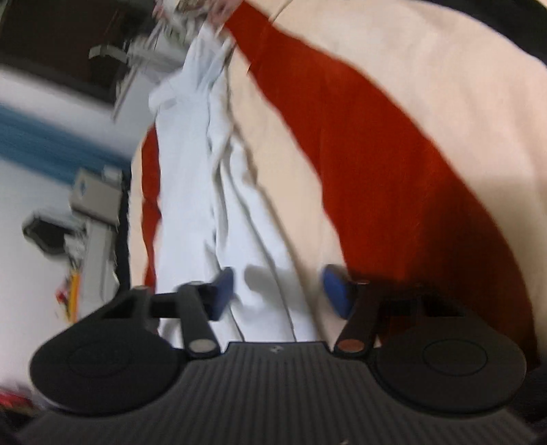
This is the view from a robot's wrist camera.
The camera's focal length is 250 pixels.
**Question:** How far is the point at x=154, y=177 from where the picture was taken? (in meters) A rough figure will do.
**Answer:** 0.51

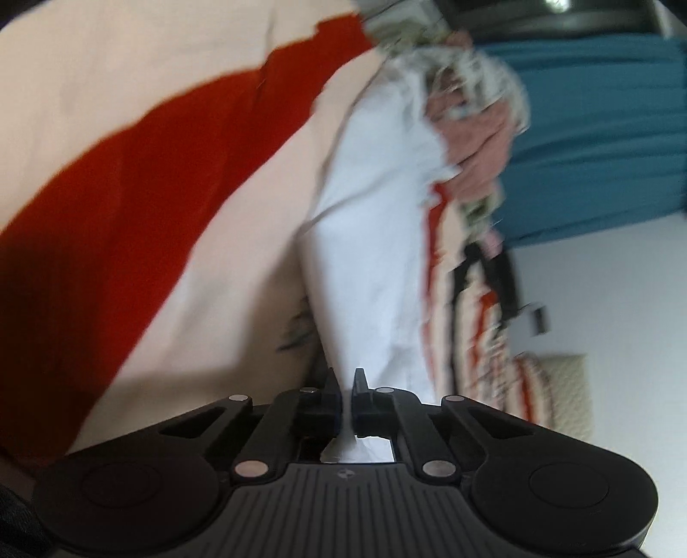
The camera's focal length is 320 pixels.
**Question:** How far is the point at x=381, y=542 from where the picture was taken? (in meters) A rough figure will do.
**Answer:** 0.04

